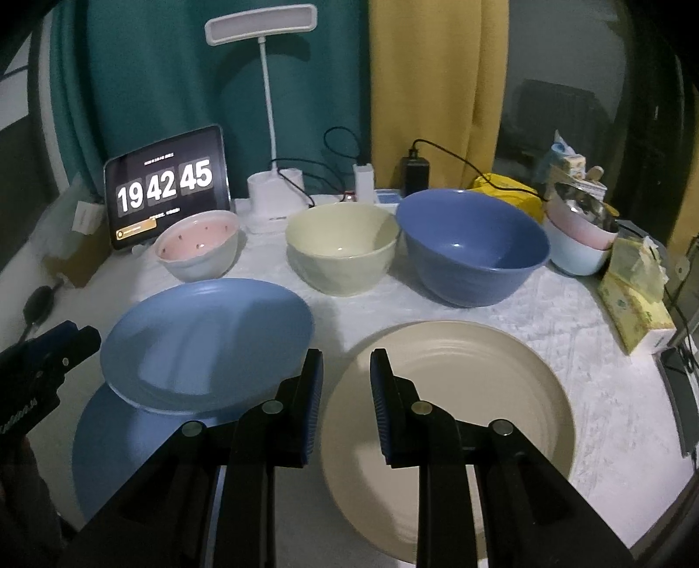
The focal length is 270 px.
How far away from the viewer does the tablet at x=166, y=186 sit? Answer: 36.2 cm
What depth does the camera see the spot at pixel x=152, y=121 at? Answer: 34.7 cm
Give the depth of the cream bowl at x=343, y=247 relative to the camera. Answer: 33.5 cm
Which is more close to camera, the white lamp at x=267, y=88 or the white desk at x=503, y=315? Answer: the white desk
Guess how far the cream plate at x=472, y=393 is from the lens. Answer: 19.1 cm
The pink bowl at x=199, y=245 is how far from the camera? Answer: 34.6 cm
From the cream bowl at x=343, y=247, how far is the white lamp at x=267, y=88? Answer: 27.0 cm
